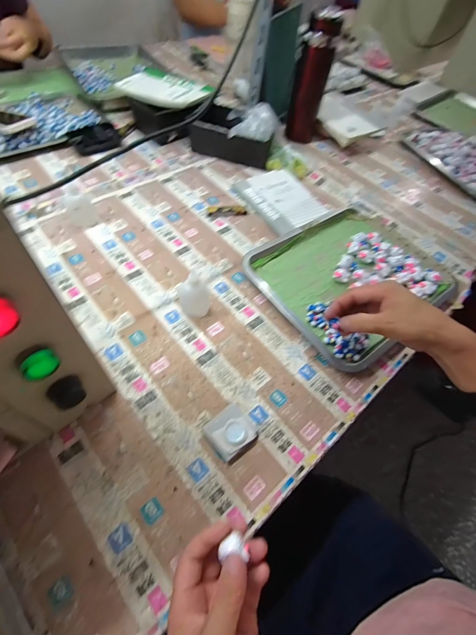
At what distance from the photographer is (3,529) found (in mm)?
293

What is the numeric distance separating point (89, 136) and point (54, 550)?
2.389 ft

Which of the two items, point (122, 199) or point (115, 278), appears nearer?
point (115, 278)

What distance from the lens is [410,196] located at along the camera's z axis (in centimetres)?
63.1

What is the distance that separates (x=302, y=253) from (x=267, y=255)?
0.069 metres

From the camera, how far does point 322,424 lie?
38.3 cm

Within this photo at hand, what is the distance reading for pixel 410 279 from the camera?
51.6 cm

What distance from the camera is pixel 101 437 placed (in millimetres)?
350

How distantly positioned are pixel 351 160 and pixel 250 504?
729mm

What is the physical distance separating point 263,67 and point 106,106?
1.299ft

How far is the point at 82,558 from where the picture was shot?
0.289 meters

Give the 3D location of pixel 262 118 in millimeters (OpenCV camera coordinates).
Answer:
(52, -424, 640)

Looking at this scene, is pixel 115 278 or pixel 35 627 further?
pixel 115 278

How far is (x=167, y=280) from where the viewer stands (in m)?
0.489

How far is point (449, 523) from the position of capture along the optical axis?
925mm

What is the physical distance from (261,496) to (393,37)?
1.481 m

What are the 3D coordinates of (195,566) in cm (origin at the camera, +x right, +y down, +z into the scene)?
(-3.6, 21.5, 25.9)

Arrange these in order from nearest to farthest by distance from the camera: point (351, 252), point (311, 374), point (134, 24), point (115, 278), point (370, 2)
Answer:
1. point (311, 374)
2. point (115, 278)
3. point (351, 252)
4. point (370, 2)
5. point (134, 24)

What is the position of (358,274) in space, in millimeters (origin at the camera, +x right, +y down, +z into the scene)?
(206, -74, 514)

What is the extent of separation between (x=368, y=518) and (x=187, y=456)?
0.302 m

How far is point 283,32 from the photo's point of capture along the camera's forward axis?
58.2cm

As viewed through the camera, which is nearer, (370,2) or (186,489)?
(186,489)

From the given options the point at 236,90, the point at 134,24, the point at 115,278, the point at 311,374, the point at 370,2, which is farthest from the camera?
the point at 134,24
